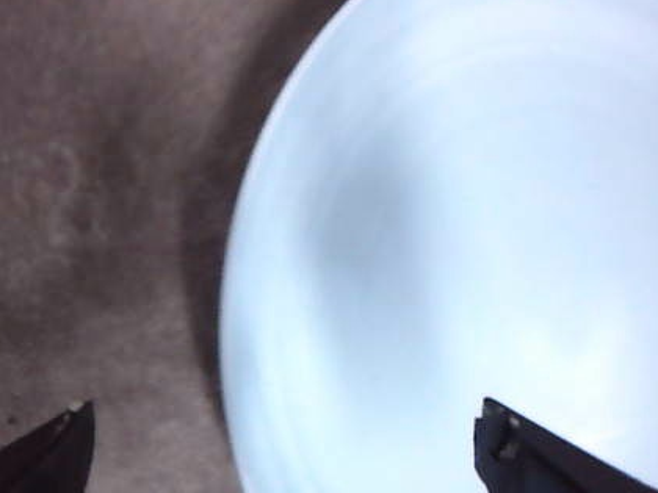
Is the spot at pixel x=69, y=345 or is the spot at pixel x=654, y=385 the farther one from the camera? The spot at pixel x=654, y=385.
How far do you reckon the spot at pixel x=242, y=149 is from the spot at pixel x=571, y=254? 8.8 cm.
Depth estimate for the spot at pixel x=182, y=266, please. 15.7 cm.
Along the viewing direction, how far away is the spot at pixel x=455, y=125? 17.7 cm.
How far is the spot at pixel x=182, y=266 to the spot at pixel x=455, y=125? 7.5 cm.
